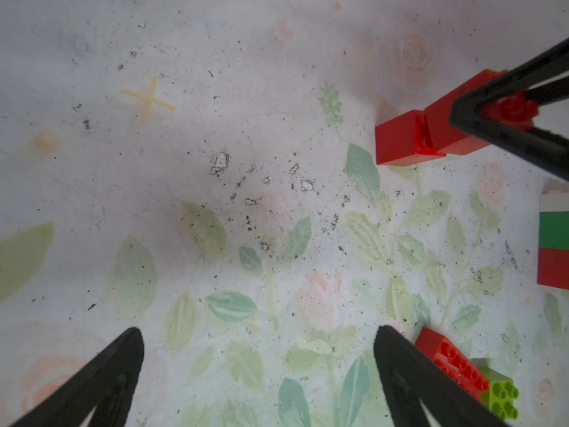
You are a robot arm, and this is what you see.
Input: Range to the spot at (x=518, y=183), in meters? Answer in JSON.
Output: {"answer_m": 0.291}
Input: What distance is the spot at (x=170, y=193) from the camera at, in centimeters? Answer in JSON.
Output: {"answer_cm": 15.4}
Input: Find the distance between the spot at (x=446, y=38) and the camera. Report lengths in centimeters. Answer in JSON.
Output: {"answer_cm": 25.8}
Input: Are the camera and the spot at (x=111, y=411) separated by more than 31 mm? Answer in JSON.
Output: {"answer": true}
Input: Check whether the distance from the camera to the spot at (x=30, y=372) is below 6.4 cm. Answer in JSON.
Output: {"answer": false}
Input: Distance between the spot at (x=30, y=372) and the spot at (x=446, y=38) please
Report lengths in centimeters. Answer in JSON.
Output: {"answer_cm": 42.0}
